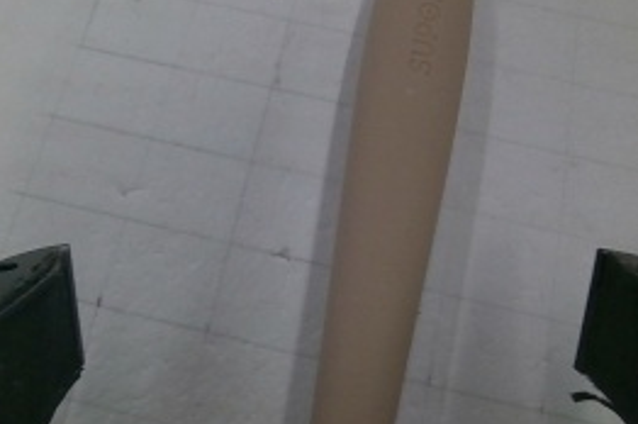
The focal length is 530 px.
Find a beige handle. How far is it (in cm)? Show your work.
Position in the image: (417, 45)
Edges: (338, 230), (430, 246)
Apparent size = √((430 - 338)² + (246 - 230)²) = 93 px
Physical size ≈ 1.8 cm
Distance from the camera = focal length · physical size / apparent size = 530 · 1.8 / 93 = 10.3 cm
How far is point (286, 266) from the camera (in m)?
0.114
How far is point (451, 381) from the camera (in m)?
0.109
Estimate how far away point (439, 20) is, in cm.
11.4
